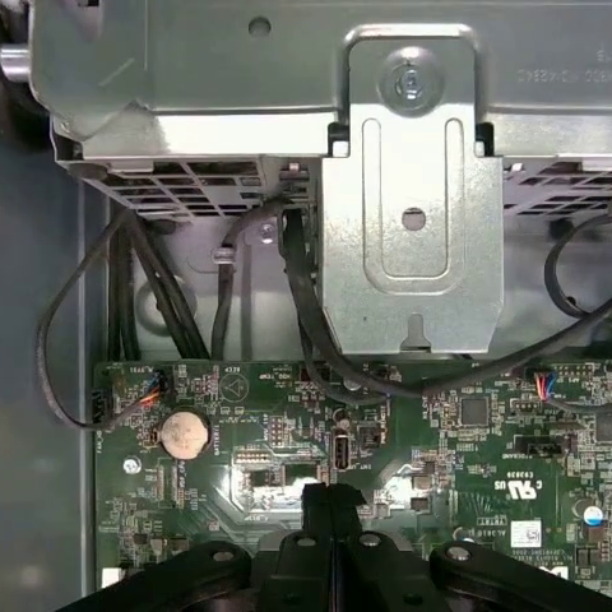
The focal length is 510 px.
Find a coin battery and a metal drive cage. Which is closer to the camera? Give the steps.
Coin battery: at (182, 435), depth: about 20.9 cm
Metal drive cage: at (408, 191), depth: about 13.4 cm
Depths: 13.4 < 20.9
Closer: metal drive cage
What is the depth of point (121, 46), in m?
0.13
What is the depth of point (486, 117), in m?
0.14
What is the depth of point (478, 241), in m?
0.13
